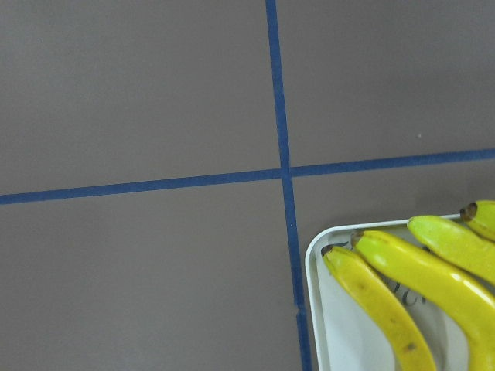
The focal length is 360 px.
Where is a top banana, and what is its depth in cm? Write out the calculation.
Pixel: (478, 214)
Edge pixels: (477, 201), (477, 233)
Size in the image = 233 − 201 = 32 px
Physical size ≈ 2.7 cm
Depth = focal length × physical size / size in the image = 360 × 2.7 / 32 = 30.4 cm
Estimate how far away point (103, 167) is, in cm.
36.9
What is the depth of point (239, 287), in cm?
35.6
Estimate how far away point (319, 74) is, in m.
0.348
